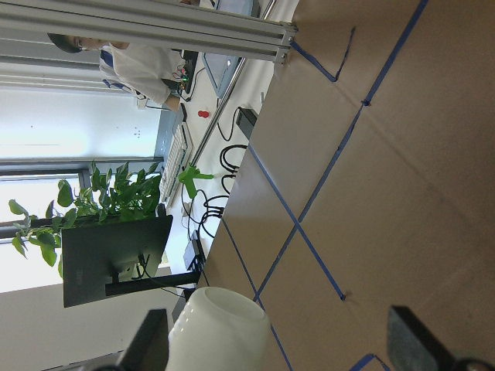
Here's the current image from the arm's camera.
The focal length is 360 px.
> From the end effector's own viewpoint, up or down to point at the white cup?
Down.
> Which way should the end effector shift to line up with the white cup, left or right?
Left.
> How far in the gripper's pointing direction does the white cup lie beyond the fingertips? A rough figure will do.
2 inches.
